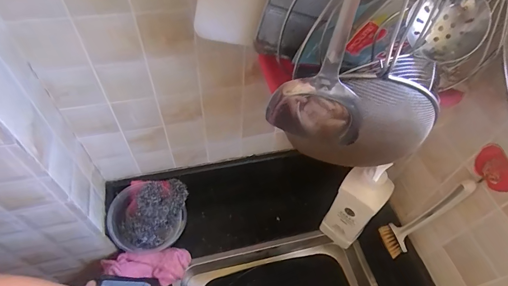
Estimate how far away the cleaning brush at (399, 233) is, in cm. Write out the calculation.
Edges: (380, 237), (481, 181)
Actual size parallel to the image plane ~ 19.5 cm
Size in the image = sqrt((481 - 380)**2 + (237 - 181)**2) = 115 px
Focal length ~ 310 px
Depth = focal length * actual size / size in the image = 310 * 19.5 / 115 = 52.6 cm
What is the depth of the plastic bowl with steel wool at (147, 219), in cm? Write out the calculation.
Edges: (106, 215), (186, 215)
Actual size parallel to the image plane ~ 16.3 cm
Size in the image = 186 - 106 = 80 px
Depth = focal length * actual size / size in the image = 310 * 16.3 / 80 = 63.2 cm
